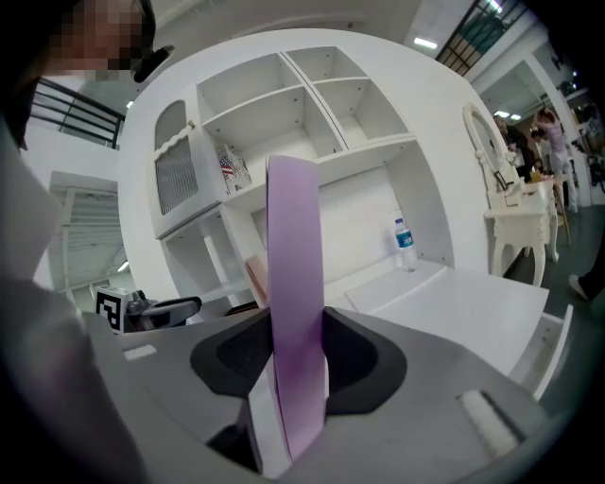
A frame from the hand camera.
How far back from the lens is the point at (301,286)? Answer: Close to 9.4 centimeters.
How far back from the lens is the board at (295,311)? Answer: Close to 9.1 centimeters.
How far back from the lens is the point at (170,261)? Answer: Close to 38.5 centimeters.
